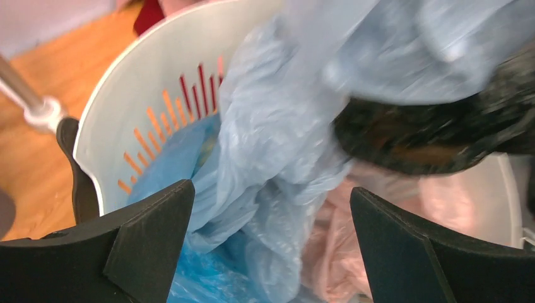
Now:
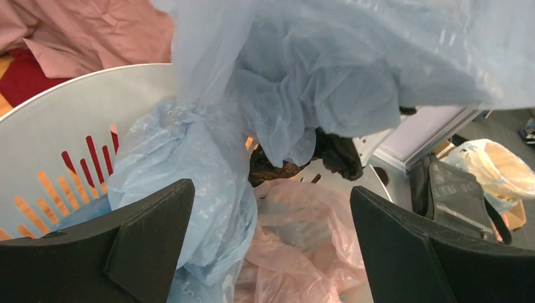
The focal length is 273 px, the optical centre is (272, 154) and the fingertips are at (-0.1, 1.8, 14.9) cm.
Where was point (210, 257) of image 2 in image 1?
[301, 177]
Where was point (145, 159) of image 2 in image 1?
[255, 71]
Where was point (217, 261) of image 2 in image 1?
[309, 184]
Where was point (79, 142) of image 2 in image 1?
[192, 69]
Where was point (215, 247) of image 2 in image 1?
[308, 168]
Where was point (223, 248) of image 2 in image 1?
[317, 174]
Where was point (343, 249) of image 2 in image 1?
[431, 205]
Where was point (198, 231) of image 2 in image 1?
[290, 147]
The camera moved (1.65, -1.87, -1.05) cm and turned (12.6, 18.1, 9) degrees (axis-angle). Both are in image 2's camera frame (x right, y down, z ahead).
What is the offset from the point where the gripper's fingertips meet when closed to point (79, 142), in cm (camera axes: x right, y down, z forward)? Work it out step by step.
Same point in image 1: (192, 69)
Lens distortion: small
With the camera's turn undone = (192, 69) rotated by (-12.6, -18.1, -9) degrees = (81, 146)
Disparity in y = 146 - 142 = 4 px, too small to triangulate
Depth by eye ≈ 26.3 cm
Right of the camera ≈ -18.9 cm
Down from the camera ≈ -1.2 cm
Offset = (right, down, depth) - fingertips = (-18.9, -1.2, 26.3) - (-0.1, 1.8, 14.9) = (-18.8, -3.0, 11.4) cm
If I closed now, would that point be between the fingertips? no
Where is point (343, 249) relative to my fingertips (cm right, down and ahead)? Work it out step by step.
Same point in image 1: (431, 205)
Lens distortion: small
With the camera's turn undone = (431, 205) rotated by (-12.6, -18.1, -9) degrees = (346, 242)
Disparity in y = 242 - 249 = -7 px, too small to triangulate
Depth by eye ≈ 25.8 cm
Right of the camera ≈ 6.8 cm
Down from the camera ≈ 9.1 cm
Offset = (right, down, depth) - fingertips = (6.8, 9.1, 25.8) - (-0.1, 1.8, 14.9) = (6.9, 7.3, 10.9) cm
If I closed now, would that point be between the fingertips? no
